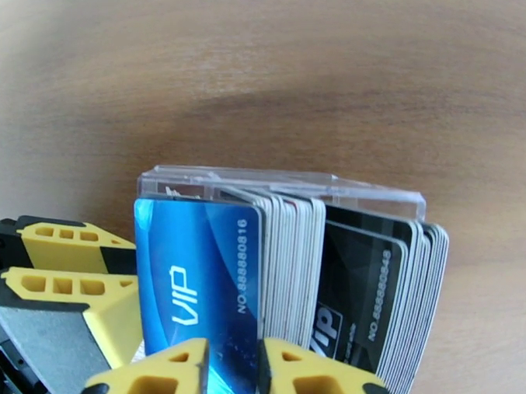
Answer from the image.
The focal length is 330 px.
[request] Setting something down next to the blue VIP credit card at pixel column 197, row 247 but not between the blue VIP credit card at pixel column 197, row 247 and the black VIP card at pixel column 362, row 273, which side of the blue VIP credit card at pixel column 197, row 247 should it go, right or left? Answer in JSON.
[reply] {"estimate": "left"}
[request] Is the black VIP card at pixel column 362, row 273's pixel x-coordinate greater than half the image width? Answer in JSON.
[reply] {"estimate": "yes"}
